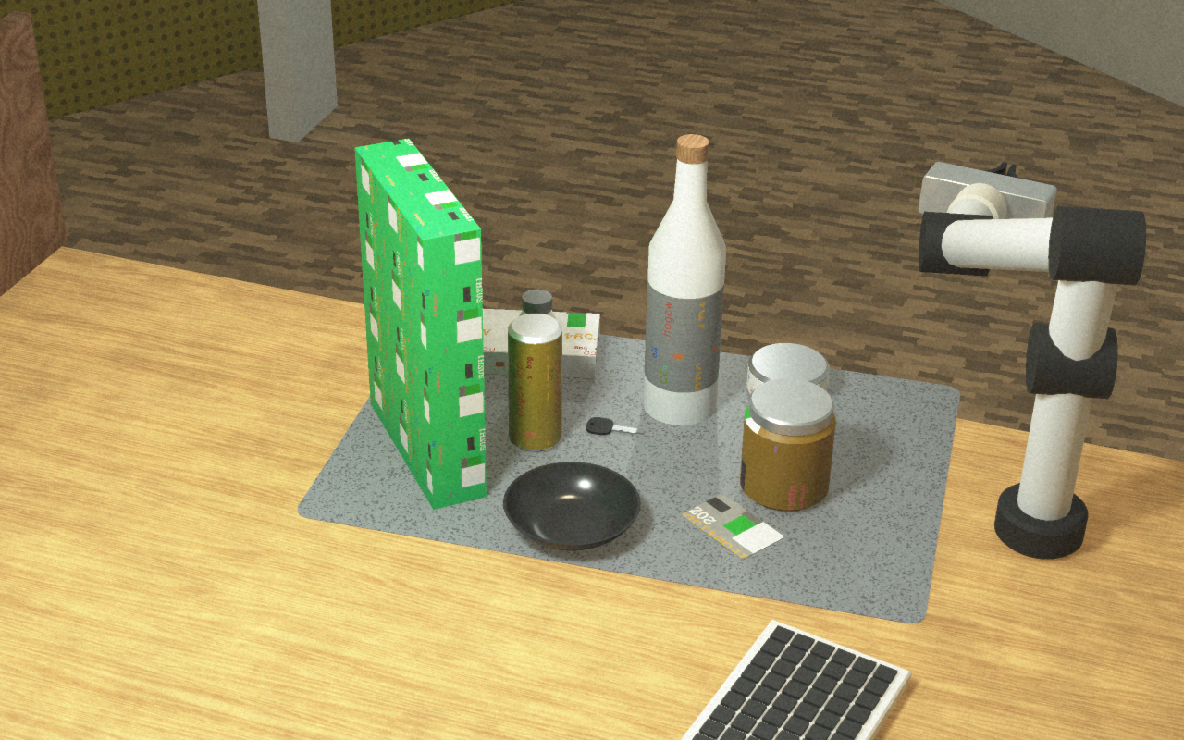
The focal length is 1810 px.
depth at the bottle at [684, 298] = 176 centimetres
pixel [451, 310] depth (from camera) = 161 centimetres
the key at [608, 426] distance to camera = 184 centimetres
